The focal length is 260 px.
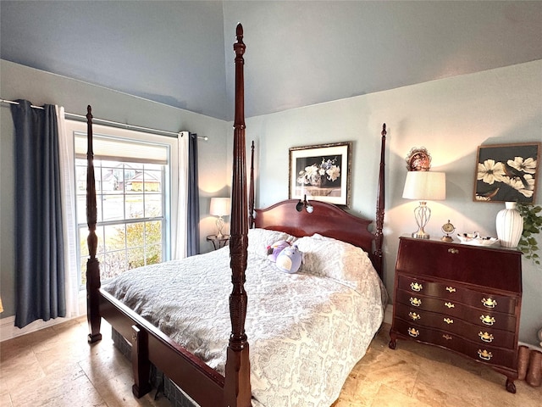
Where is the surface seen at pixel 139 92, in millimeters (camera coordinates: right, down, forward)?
(-1602, -1344, 3133)

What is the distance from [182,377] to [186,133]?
3.01 m

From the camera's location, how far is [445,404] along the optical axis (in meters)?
1.76

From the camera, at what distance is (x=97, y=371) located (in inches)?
80.0

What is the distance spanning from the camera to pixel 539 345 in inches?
84.1

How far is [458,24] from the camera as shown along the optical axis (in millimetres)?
2047

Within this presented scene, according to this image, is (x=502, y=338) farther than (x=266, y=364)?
Yes

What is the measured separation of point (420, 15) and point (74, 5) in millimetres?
2844

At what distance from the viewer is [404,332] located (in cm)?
229

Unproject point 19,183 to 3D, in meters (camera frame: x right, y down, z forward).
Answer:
(-2.34, -0.19, 2.40)

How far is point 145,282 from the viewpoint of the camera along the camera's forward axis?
7.02 ft

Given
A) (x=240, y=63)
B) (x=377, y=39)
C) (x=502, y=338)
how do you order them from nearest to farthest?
(x=240, y=63) → (x=502, y=338) → (x=377, y=39)

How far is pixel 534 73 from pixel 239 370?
10.1 ft

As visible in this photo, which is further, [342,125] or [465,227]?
[342,125]

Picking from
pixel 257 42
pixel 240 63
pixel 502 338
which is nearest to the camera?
pixel 240 63

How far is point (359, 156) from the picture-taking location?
299 centimetres

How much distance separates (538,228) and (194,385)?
2779 millimetres

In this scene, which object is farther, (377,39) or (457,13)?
(377,39)

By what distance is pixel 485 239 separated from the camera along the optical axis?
209cm

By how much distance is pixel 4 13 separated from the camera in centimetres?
205

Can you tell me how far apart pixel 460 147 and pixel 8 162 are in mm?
4216

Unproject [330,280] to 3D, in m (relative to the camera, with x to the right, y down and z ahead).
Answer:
(0.54, 0.69, 2.32)

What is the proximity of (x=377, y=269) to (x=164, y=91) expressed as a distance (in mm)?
3269
